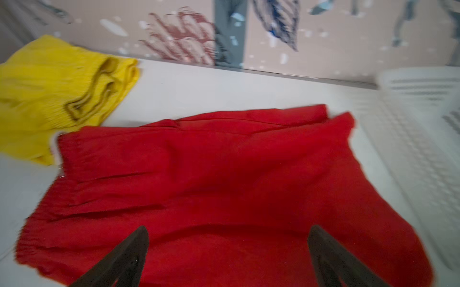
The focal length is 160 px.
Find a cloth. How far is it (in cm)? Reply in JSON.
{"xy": [227, 181], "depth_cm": 26.9}
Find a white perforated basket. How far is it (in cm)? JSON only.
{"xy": [411, 124], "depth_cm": 25.5}
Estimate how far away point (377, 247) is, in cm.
23.9
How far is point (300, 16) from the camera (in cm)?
38.1
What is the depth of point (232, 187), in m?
0.266
